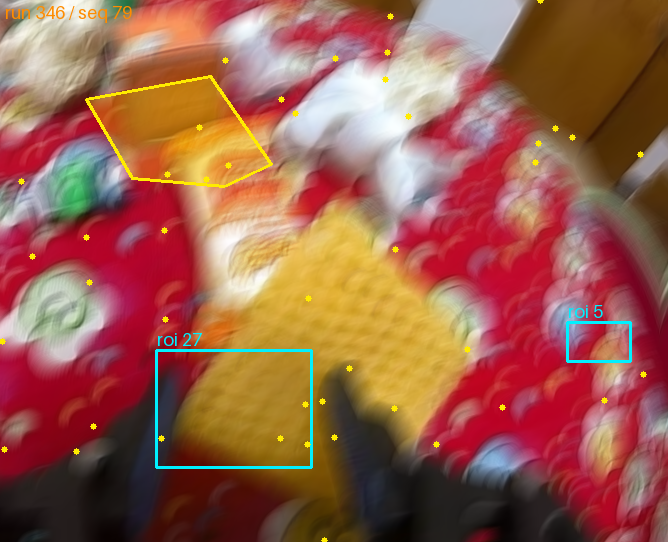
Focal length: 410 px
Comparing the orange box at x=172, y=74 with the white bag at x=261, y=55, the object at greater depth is the white bag.
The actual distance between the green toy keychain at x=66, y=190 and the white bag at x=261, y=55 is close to 12.0 centimetres.
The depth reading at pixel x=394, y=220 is 17.7 centimetres.
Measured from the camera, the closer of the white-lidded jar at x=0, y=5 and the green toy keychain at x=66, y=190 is the green toy keychain.
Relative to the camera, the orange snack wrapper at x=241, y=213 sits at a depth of 13.5 centimetres.
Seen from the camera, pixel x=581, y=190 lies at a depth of 162.0 centimetres.
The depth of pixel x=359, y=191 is 19.2 centimetres.
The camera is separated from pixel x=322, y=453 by 11.2 centimetres.
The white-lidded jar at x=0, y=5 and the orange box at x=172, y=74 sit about 17.7 centimetres from each other.
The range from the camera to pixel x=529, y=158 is 28.3 centimetres.
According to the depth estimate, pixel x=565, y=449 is 15.7 centimetres from the camera.
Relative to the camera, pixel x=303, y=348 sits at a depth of 11.6 centimetres.
